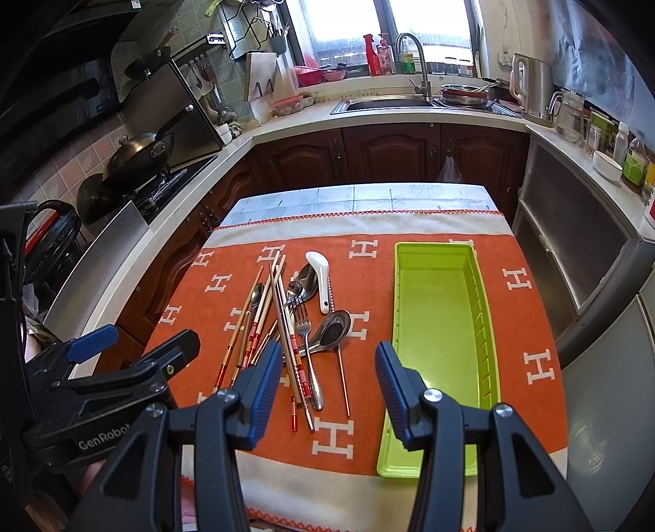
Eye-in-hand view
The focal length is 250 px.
Q1. How far back from the lens is the spot at pixel 484,270?
A1. 0.343 m.

Q2. In terms of distance from the camera, does the spot at pixel 321,465 exceed the spot at pixel 246,402? Return a boolean.
A2. True

Q3. Who is nearer to the camera, the spot at pixel 220,239 or the spot at pixel 452,228?
A3. The spot at pixel 452,228.

Q4. What's the distance from my viewpoint to the spot at pixel 514,229?
A4. 0.861 m.

Q5. From the spot at pixel 220,239, how far is the spot at pixel 246,402?
A5. 0.536 m.

